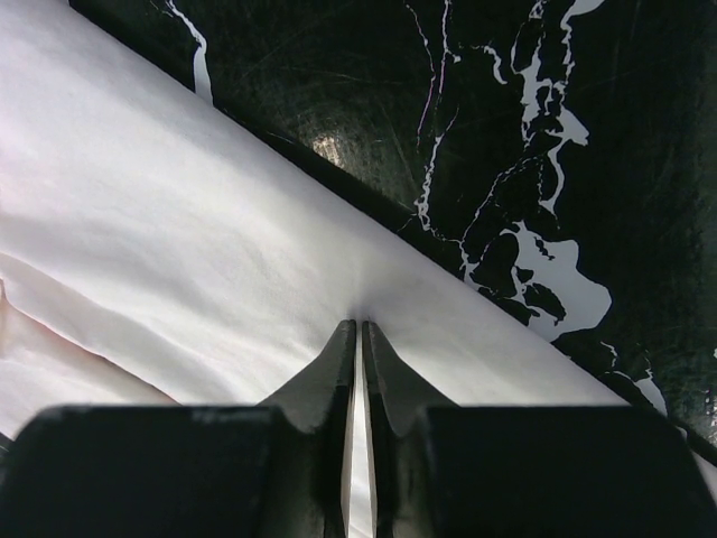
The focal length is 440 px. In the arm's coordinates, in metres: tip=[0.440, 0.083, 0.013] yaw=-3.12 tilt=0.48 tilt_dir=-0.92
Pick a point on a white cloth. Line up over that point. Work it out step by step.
White cloth: pixel (185, 258)
Spot straight below the gripper: (357, 330)
Gap right in the image ~ -0.060 m
Gap up in the image ~ 0.021 m
Image right, in the arm's axes = (cos(yaw), sin(yaw)) = (cos(-3.12), sin(-3.12)) = (-1.000, -0.022)
Image up, in the arm's axes = (-sin(yaw), cos(yaw)) = (0.022, -1.000)
Move = gap right * image right + gap up * image up = -0.060 * (-1.000, -0.022) + 0.021 * (0.022, -1.000) = (0.060, -0.020) m
New position = tip + move = (0.440, 0.083) + (0.060, -0.020) = (0.500, 0.063) m
Distance to move = sqrt(0.060**2 + (-0.020)**2) = 0.063 m
Lined up before the move (within 0.02 m)? 0.063 >= 0.02, so no
